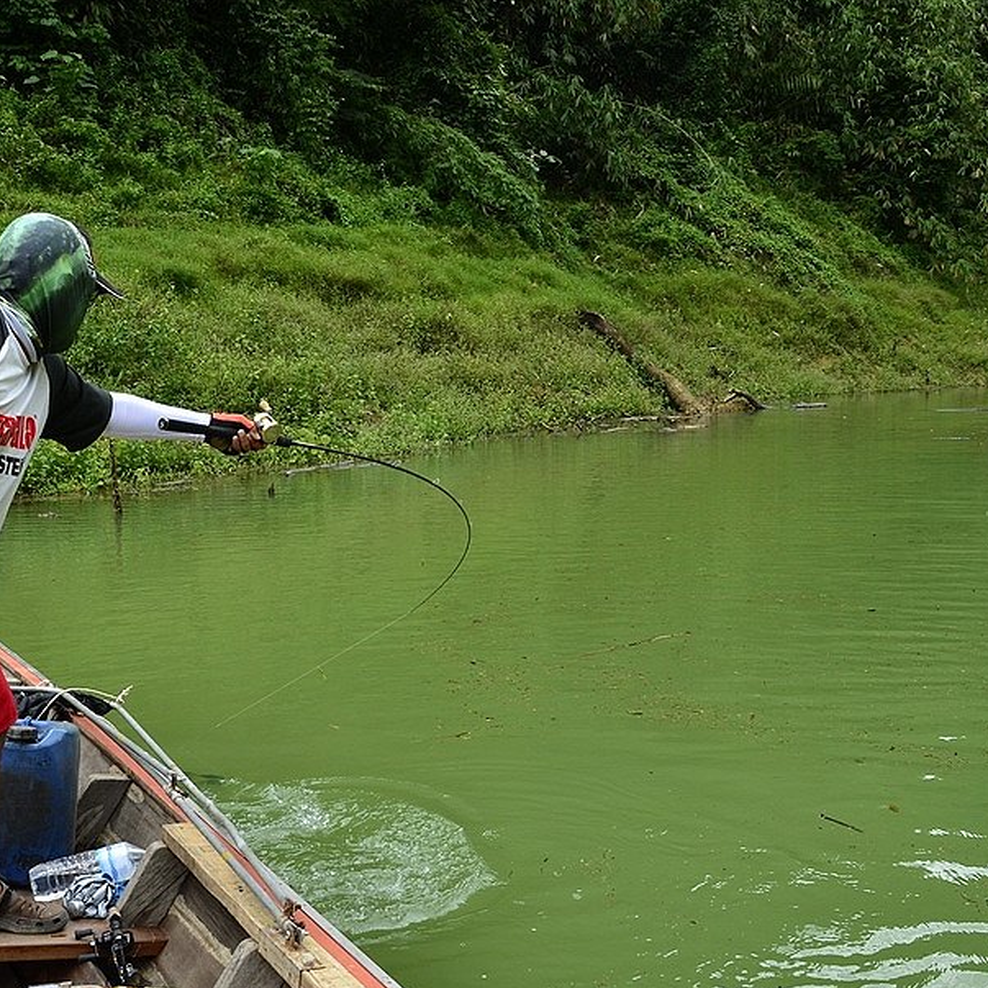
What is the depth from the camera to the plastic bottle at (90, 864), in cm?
356.2
